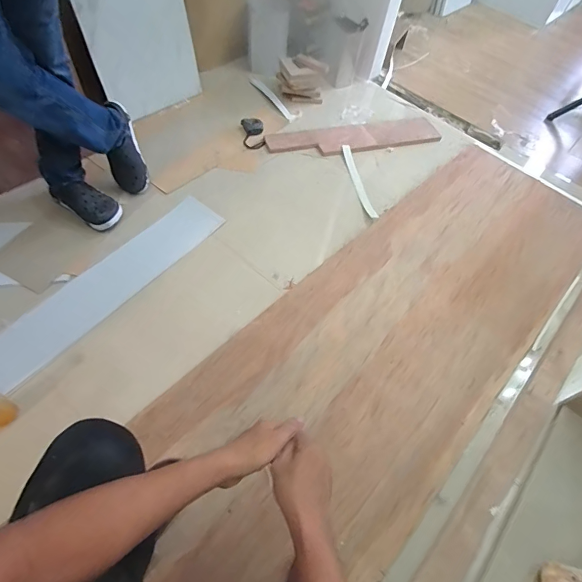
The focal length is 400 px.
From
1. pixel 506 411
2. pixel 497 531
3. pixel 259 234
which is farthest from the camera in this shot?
pixel 259 234

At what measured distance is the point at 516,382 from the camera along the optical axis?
110.2 centimetres

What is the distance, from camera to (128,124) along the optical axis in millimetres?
1225

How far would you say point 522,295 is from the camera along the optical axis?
3.987 feet

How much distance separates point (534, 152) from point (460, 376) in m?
1.29

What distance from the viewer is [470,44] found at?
2.09 meters

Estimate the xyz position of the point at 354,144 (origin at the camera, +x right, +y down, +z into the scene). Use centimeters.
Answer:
(24.7, -57.5, 156.8)

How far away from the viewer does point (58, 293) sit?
1.06 meters

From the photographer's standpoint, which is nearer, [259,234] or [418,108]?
[259,234]

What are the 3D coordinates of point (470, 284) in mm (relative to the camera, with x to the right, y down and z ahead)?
(560, -20, 1247)

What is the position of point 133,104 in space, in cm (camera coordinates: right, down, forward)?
(-60.9, -72.1, 154.4)

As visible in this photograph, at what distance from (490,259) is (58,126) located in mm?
1291

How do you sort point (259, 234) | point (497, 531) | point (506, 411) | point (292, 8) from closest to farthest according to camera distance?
point (497, 531) < point (506, 411) < point (259, 234) < point (292, 8)

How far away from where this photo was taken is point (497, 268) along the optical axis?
1.28 meters

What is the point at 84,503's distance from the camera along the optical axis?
0.37 meters

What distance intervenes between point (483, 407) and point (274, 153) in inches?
43.66

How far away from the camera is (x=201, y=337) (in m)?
1.07

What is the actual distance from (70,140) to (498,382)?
1.32 m

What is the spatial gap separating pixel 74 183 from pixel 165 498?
1069 mm

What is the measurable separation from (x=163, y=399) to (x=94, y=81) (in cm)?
109.8

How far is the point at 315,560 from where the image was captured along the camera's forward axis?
1.327ft

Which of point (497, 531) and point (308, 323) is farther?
point (308, 323)

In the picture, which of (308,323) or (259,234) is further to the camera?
(259,234)
